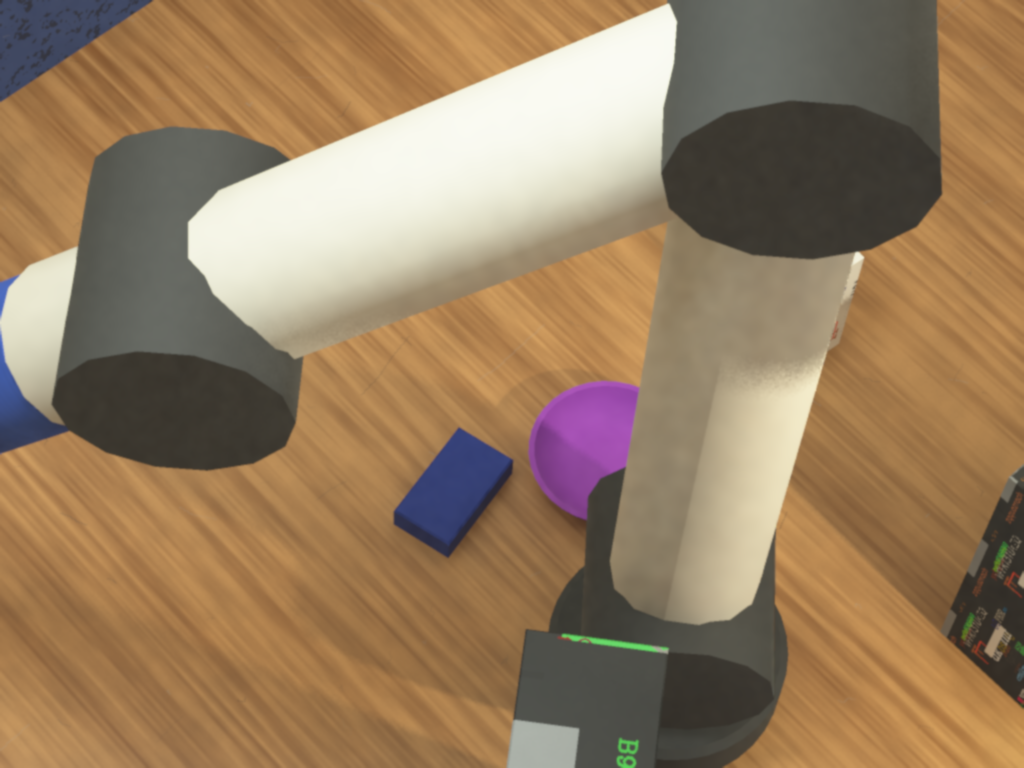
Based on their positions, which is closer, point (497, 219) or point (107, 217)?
point (497, 219)

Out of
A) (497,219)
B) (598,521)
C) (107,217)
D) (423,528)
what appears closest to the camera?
(497,219)

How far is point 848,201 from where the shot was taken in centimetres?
84.8

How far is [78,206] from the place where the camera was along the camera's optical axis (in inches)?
56.59

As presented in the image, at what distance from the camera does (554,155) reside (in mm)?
874

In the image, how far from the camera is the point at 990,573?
1.25 m

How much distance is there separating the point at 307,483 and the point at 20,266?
20.8 centimetres

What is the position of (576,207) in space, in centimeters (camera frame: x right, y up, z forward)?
(2.2, 6.0, 88.1)

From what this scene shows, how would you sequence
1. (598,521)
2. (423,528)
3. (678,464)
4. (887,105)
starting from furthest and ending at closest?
(423,528), (598,521), (678,464), (887,105)

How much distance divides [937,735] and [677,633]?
0.20 metres

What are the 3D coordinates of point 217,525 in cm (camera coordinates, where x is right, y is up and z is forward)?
(-15.3, -7.4, 134.4)

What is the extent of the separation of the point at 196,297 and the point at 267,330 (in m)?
0.03

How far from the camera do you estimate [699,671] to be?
118.7 cm

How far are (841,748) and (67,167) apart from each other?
0.54 meters

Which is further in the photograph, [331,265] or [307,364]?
[307,364]

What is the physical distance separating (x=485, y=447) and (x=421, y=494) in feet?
0.14

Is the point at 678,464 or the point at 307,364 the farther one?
the point at 307,364

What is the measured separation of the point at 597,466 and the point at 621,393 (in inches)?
1.63

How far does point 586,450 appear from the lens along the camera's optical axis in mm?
1369

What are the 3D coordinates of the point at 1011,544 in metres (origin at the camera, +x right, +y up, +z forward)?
(0.235, -0.075, 1.215)

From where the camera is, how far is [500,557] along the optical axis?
1.34 meters

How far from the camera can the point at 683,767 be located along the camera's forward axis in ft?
4.15

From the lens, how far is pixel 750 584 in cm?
116.8
